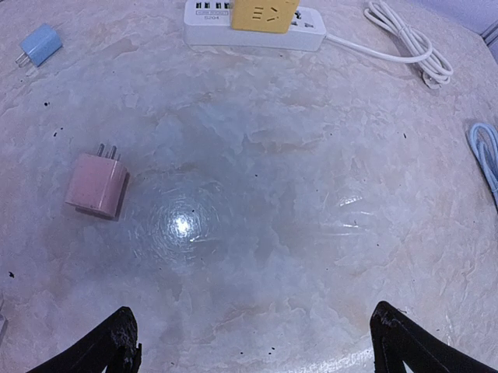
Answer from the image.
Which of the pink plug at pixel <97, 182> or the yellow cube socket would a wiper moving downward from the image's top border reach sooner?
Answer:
the yellow cube socket
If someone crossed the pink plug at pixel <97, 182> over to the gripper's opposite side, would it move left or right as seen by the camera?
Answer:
right
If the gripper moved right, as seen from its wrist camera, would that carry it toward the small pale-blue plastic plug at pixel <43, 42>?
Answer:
no
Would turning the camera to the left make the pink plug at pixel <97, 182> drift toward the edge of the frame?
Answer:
no
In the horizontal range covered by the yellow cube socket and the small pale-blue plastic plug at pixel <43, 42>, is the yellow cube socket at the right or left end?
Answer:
right
